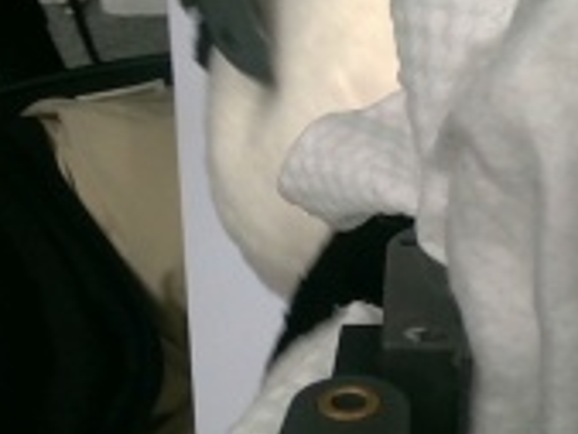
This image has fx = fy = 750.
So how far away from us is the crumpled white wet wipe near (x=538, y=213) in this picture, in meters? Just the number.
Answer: 0.068
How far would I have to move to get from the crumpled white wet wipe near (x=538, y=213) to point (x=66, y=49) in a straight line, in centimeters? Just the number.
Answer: 123.5
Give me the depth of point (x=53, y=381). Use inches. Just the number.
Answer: 13.9
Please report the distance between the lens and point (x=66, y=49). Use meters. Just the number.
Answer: 1.221
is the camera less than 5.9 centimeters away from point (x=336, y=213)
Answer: No.
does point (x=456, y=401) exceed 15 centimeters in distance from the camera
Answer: No.
